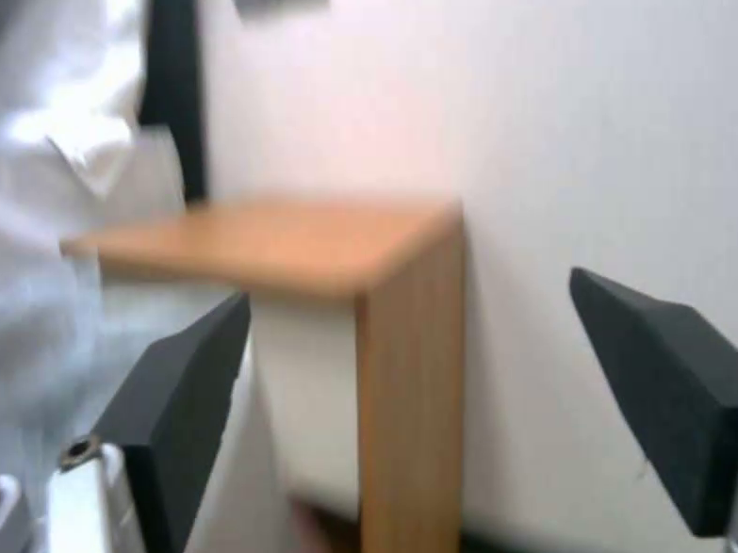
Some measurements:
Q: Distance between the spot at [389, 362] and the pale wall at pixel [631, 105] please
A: 38.9 centimeters.
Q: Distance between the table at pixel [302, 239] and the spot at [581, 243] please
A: 36.9 centimeters.
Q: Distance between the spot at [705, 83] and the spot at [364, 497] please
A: 51.2 centimeters.
